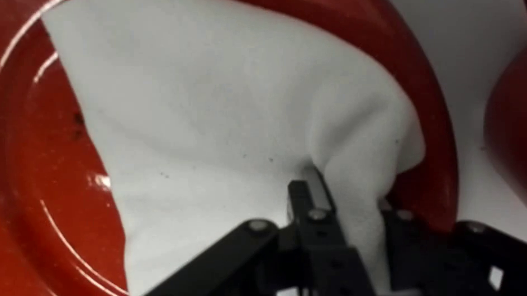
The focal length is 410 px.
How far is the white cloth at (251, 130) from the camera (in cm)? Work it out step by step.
Physical size ≈ 14.6 cm
Edge pixels: (91, 136), (419, 125)
Size in pixels = √((419 − 91)² + (136 − 125)²) = 328 px
Depth = focal length × physical size ÷ size in pixels = 410 × 14.6 ÷ 328 = 18.2 cm
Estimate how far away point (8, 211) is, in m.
0.223
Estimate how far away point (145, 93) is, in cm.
17.7
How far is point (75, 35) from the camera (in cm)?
17.6
